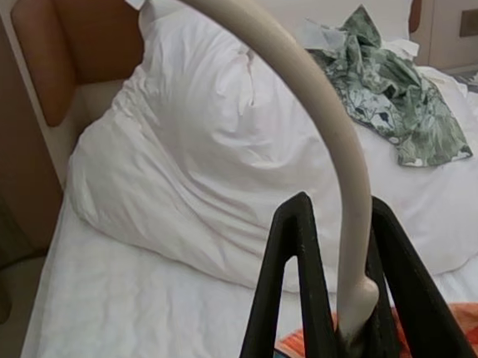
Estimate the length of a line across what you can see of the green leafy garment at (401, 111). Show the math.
Physical size ≈ 35.7 cm
Opposite edges: (326, 27), (447, 162)
Size in pixels = √((447 - 326)² + (162 - 27)²) = 181 px
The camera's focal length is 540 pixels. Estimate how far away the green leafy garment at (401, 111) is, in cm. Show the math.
Distance = focal length × physical size / size in pixels = 540 × 35.7 / 181 = 106.5 cm
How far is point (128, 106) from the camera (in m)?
1.237
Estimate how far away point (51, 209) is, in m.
2.045
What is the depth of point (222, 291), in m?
1.102
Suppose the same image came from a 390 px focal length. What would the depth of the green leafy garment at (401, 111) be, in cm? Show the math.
Distance = focal length × physical size / size in pixels = 390 × 35.7 / 181 = 76.9 cm
